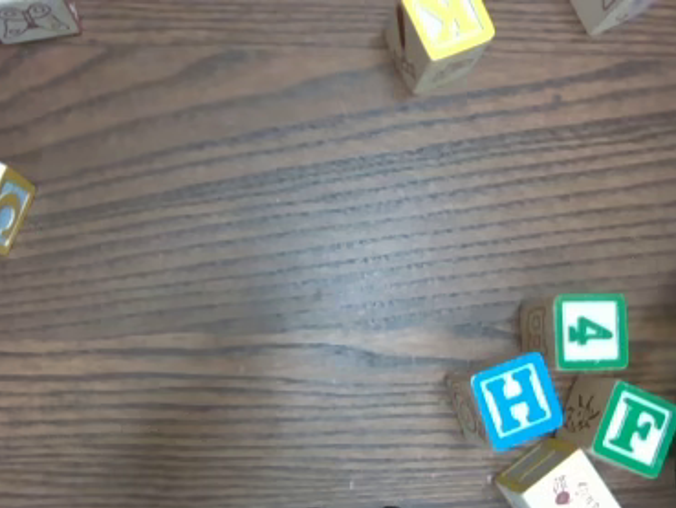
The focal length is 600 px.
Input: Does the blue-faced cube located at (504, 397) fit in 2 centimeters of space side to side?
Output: No
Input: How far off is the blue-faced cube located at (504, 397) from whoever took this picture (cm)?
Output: It's roughly 22.2 centimeters from the lens.
